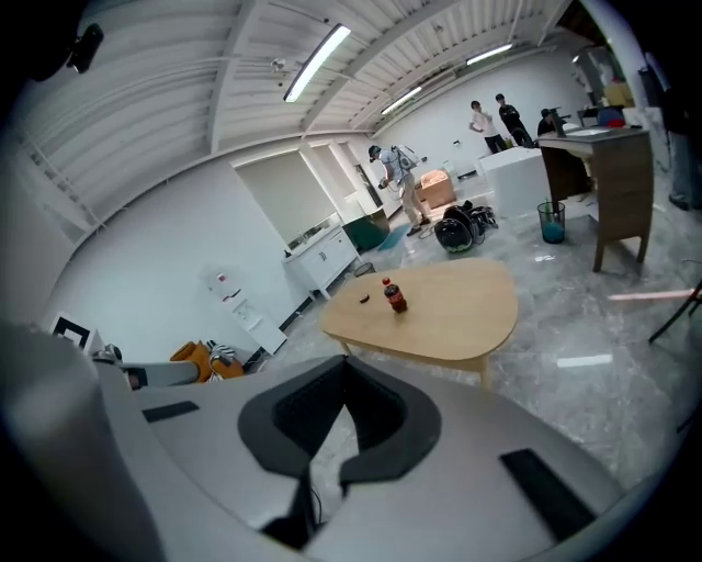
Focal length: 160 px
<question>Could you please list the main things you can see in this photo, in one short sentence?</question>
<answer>I can see a wooden table with a bottle of dark drink on it, a desk, a white cabinet, bins, bags and several people in a bright room.</answer>
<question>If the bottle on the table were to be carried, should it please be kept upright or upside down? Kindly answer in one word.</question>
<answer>Upright</answer>
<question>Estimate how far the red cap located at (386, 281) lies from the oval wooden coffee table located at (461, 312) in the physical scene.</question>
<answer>About 0.28m.</answer>
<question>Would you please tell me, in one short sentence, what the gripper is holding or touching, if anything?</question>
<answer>The gripper doesn't appear to be holding or touching anything.</answer>
